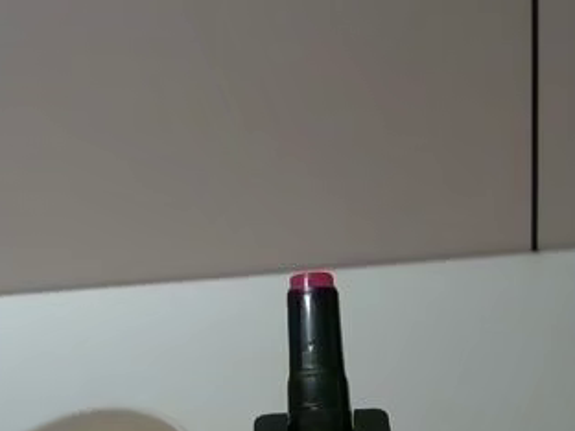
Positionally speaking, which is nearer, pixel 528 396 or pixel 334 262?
pixel 528 396

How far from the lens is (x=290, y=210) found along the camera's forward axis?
51.4 centimetres

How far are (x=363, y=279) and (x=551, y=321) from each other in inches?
5.15

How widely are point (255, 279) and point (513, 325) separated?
0.19 m

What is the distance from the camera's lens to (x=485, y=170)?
48.3 centimetres

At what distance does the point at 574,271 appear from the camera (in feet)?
1.57

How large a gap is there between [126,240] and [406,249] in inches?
8.10

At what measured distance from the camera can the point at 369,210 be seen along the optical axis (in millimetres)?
508

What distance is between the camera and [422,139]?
0.48m

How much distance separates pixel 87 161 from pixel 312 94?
0.17 meters

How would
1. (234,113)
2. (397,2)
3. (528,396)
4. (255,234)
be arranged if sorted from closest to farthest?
1. (528,396)
2. (397,2)
3. (234,113)
4. (255,234)

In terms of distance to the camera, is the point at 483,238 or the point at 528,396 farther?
the point at 483,238

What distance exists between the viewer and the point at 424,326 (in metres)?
0.46

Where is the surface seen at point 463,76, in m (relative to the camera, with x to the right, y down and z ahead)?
(0.110, -0.087, 0.451)

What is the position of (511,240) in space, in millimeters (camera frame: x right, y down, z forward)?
(158, 17, 508)

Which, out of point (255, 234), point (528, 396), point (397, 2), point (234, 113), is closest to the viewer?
point (528, 396)

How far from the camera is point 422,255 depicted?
20.55 inches

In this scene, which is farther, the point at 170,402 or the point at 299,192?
the point at 299,192

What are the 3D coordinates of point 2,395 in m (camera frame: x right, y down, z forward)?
(-0.185, 0.117, 0.473)

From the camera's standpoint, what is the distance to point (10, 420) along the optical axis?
452 mm

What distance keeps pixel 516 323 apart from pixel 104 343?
275 mm

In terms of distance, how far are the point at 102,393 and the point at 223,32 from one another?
23.9 cm

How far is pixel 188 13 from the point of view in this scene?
44.9 cm
